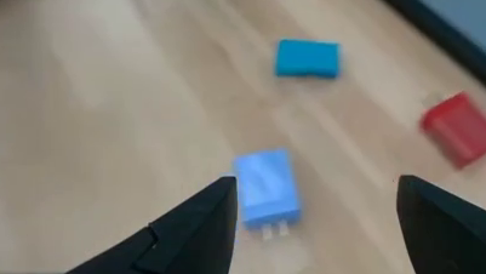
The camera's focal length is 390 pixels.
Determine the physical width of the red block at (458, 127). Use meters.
0.056 meters
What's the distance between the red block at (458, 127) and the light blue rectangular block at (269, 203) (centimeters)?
17.6 centimeters
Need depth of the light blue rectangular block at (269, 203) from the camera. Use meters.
0.306 meters
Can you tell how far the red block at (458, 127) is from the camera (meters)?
0.341 meters
